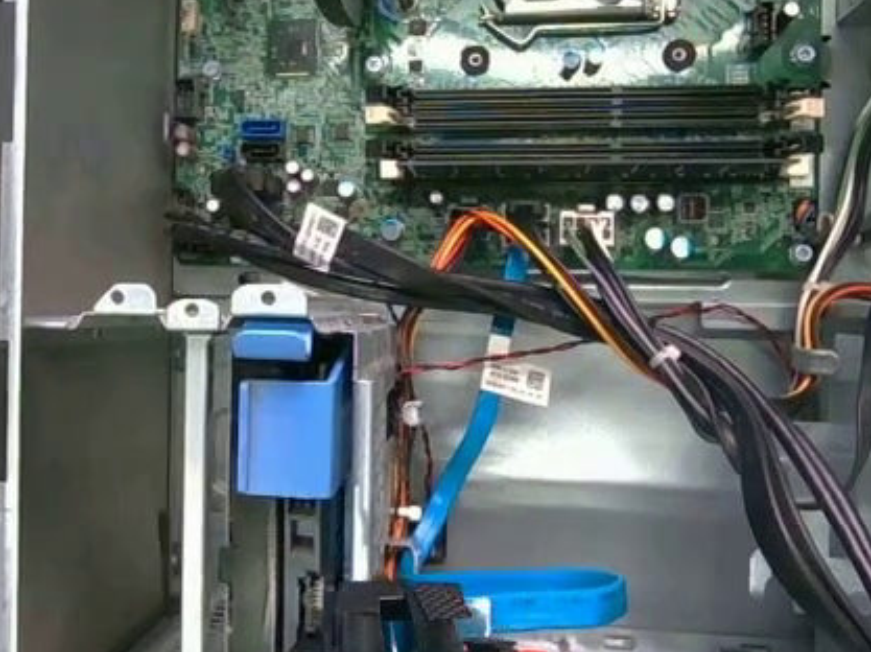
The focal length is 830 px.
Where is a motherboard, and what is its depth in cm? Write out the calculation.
Pixel: (525, 3)
Edge pixels: (180, 32), (821, 32)
Span in pixels = 821 − 180 = 641 px
Real span ≈ 24.6 cm
Distance = focal length × real span / span in pixels = 830 × 24.6 / 641 = 31.9 cm
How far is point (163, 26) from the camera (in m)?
0.328
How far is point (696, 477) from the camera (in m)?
0.325
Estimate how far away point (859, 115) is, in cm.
29.7
